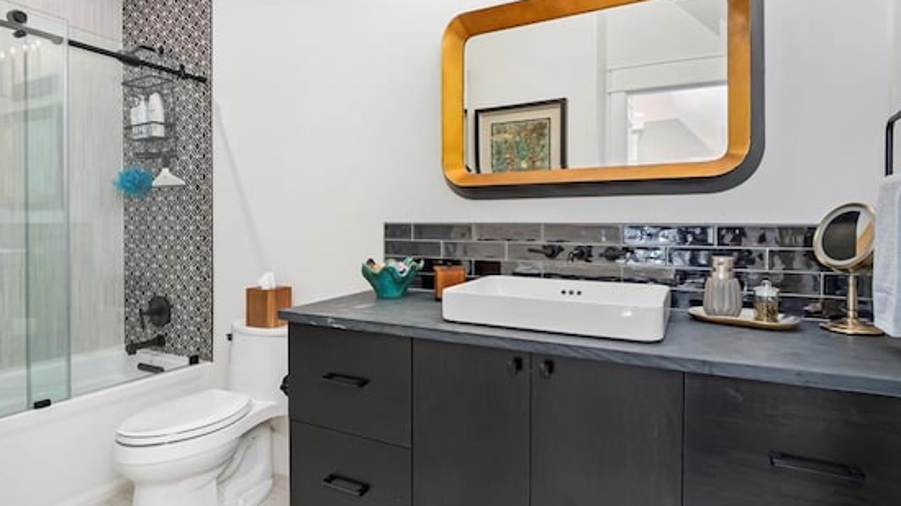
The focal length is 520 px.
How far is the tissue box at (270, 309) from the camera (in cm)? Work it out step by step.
Endpoints: (245, 305), (292, 305)
True size ≈ 19.9 cm
Size in the image = 292 − 245 = 47 px
Depth = focal length × true size / size in the image = 520 × 19.9 / 47 = 220.2 cm
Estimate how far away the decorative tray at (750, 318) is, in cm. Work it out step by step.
Endpoints: (687, 311), (800, 324)
True size ≈ 30.3 cm
Size in the image = √((800 − 687)² + (324 − 311)²) = 114 px
Depth = focal length × true size / size in the image = 520 × 30.3 / 114 = 138.2 cm
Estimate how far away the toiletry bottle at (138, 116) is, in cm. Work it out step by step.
Endpoints: (137, 99), (139, 139)
True size ≈ 20.3 cm
Size in the image = √((139 − 137)² + (139 − 99)²) = 40 px
Depth = focal length × true size / size in the image = 520 × 20.3 / 40 = 263.9 cm
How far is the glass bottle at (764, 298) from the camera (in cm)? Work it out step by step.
Endpoints: (766, 279), (766, 322)
True size ≈ 11.3 cm
Size in the image = 322 − 279 = 43 px
Depth = focal length × true size / size in the image = 520 × 11.3 / 43 = 136.7 cm
